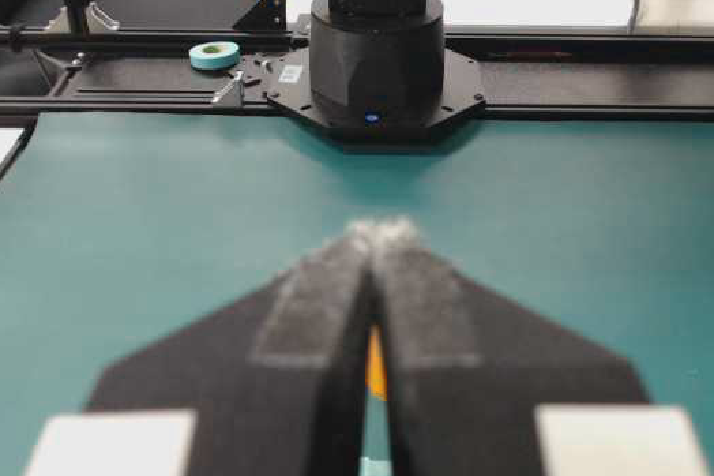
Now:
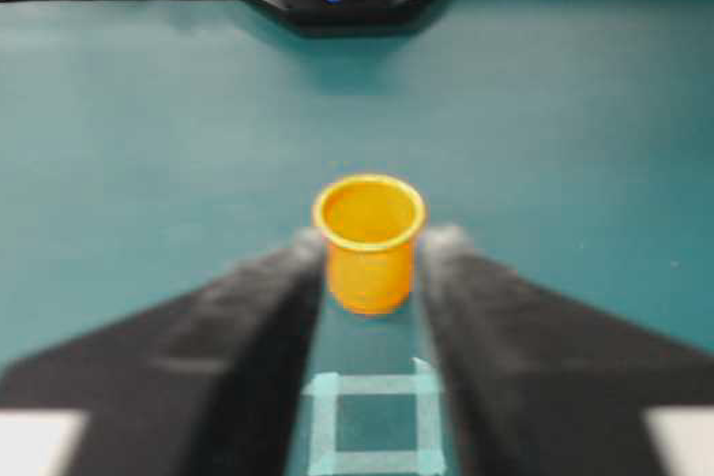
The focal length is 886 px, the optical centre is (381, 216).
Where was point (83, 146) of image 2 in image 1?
[135, 241]
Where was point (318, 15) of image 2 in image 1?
[357, 133]
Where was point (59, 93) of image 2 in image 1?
[114, 193]
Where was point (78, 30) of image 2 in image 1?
[135, 139]
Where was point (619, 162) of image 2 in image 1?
[638, 276]
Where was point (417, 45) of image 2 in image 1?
[449, 164]
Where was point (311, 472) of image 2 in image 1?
out of view
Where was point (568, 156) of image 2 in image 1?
[590, 268]
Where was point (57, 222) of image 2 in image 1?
[107, 308]
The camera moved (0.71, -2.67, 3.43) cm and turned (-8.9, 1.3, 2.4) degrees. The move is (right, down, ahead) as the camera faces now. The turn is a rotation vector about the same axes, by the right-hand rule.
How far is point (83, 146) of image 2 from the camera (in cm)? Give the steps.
Match in image 1: (135, 241)
Lens distortion: small
Corrected for the turn = (135, 241) rotated by (8.9, -1.3, -2.4) degrees = (110, 113)
Disparity in y = 113 − 146 = -33 px
Pixels from centre = 113 − 216 = -103 px
Depth = (focal length × move down − pixels from centre × move ahead) ÷ disparity = (886 × (-2.67) − (-103) × 3.43) ÷ (-33) = (-2365.62 − (-353.29)) ÷ (-33) = -2012.33 ÷ (-33) = 61.0 cm
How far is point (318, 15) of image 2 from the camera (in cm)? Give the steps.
Match in image 1: (357, 133)
Lens distortion: small
Corrected for the turn = (357, 133) rotated by (8.9, -1.3, -2.4) degrees = (329, -8)
Disparity in y = -8 − 15 = -23 px
Pixels from centre = -8 − 216 = -224 px
Depth = (focal length × move down − pixels from centre × move ahead) ÷ disparity = (886 × (-2.67) − (-224) × 3.43) ÷ (-23) = (-2365.62 − (-768.32)) ÷ (-23) = -1597.3 ÷ (-23) = 69.4 cm
